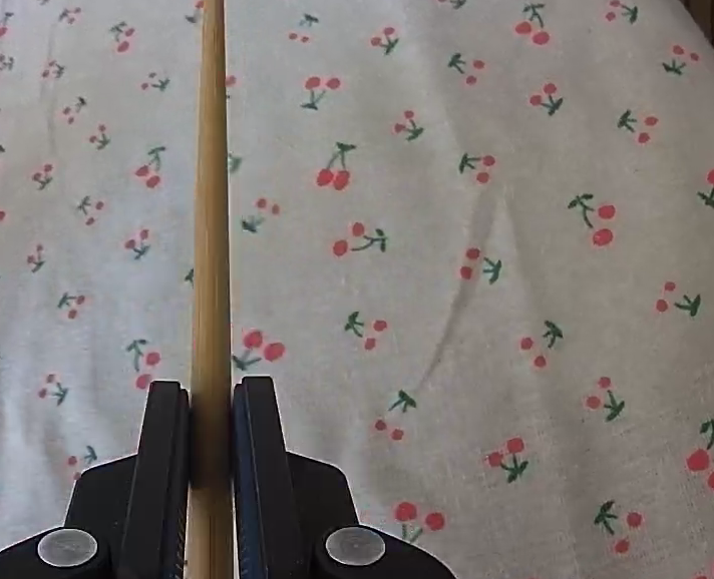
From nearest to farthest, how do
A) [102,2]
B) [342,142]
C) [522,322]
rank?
1. [522,322]
2. [342,142]
3. [102,2]

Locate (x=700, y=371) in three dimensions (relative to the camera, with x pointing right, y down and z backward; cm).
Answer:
(9.4, 2.4, -18.8)

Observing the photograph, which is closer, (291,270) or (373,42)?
(291,270)

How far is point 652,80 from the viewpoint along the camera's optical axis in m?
0.225

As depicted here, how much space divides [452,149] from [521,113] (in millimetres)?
26

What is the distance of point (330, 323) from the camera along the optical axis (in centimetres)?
23.2

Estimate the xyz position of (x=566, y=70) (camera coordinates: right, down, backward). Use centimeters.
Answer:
(7.2, -7.1, -23.7)

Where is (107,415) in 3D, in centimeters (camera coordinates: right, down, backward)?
(-8.3, 4.4, -24.1)

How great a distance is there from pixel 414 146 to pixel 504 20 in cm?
6.0

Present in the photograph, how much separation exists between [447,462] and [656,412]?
0.059 m

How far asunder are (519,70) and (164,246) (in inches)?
5.47

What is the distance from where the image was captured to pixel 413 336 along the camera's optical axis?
222 millimetres

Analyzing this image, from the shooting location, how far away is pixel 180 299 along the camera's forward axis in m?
0.252

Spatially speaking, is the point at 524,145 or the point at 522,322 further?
the point at 524,145

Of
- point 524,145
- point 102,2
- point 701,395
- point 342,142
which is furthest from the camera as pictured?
point 102,2

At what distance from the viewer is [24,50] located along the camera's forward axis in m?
0.328

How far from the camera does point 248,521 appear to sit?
0.077 meters

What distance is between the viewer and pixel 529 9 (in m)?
0.251

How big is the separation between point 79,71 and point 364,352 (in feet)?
0.628

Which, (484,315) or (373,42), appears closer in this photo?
(484,315)

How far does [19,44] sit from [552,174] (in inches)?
10.44

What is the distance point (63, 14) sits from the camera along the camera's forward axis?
32.9 cm

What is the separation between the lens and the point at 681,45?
0.226 m
